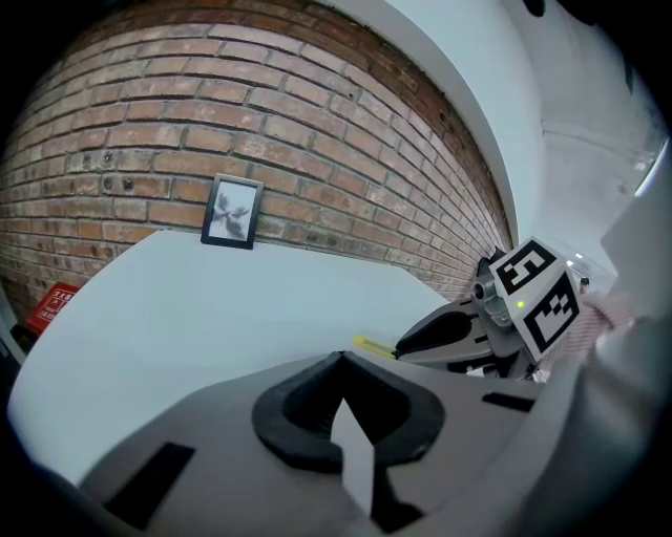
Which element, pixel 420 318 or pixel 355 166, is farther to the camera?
pixel 355 166

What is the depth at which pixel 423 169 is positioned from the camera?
1.522 ft

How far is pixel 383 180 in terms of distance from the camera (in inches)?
16.98

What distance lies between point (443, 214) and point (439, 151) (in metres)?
0.27

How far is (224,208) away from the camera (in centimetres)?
27.8

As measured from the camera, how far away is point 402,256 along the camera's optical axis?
62.2cm

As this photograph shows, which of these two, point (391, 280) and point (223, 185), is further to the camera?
point (391, 280)

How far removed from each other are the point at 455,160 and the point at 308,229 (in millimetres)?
679

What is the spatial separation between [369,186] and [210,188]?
0.41 m

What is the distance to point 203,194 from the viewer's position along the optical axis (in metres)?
0.27

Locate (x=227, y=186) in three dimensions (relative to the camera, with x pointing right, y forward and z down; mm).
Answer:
(-233, 272, -177)

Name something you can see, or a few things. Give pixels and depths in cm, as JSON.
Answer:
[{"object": "knife", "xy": [373, 345], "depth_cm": 18.0}]

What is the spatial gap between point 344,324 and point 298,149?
1.262 ft

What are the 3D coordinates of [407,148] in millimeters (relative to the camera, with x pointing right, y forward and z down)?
(223, 406, -386)

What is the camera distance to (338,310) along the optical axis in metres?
0.25

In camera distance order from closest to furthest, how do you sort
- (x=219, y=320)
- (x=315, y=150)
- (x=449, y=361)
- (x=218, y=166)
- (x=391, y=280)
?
(x=449, y=361), (x=219, y=320), (x=218, y=166), (x=315, y=150), (x=391, y=280)

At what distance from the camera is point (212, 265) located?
22.4 centimetres

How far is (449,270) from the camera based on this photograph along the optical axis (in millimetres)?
873
